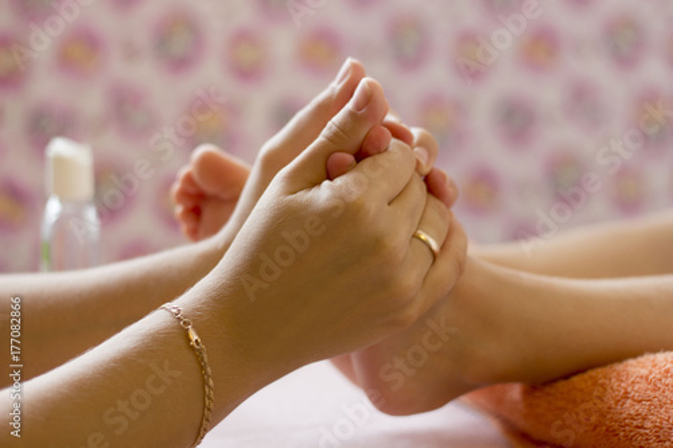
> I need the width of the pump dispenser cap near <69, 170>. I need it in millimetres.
That'd be about 34 millimetres.
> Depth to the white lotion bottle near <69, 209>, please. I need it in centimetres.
80.0 centimetres from the camera.
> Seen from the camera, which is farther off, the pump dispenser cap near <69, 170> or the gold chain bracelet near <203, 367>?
That's the pump dispenser cap.
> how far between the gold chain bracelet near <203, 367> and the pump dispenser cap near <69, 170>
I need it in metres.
About 0.321 metres apart.
